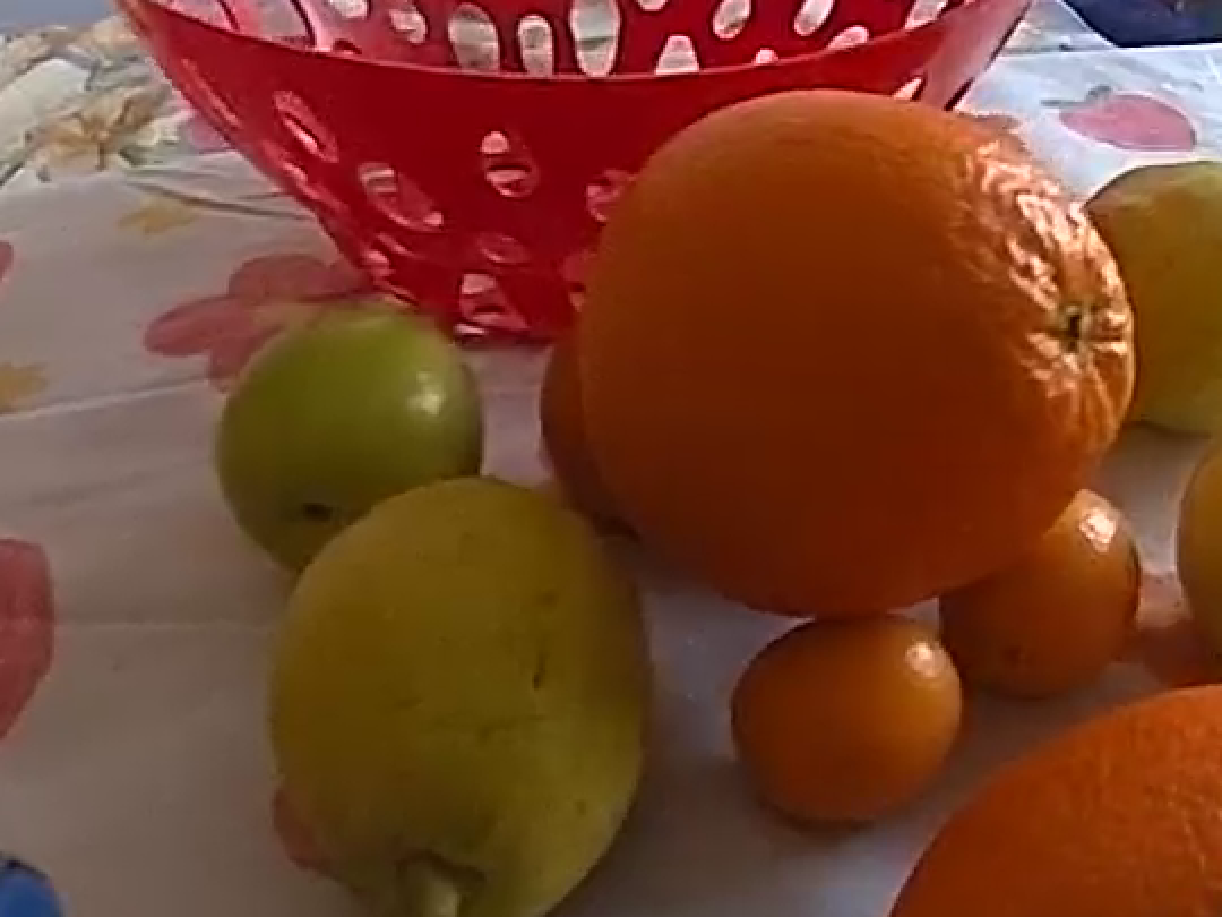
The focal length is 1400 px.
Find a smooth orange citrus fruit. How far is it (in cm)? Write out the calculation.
Location: (840, 709)
Endpoints: (732, 731), (960, 714)
Size in the image = sqrt((960 - 732)^2 + (731 - 714)^2) = 229 px
Physical size ≈ 3.6 cm
Distance from the camera = focal length * physical size / size in the image = 1400 * 3.6 / 229 = 22.0 cm
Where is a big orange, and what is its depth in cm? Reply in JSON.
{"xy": [852, 322], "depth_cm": 17.7}
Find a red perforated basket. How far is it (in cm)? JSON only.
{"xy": [412, 75], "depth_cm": 23.7}
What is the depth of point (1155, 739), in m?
0.142
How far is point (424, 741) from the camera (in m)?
0.180
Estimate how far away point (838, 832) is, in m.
0.218
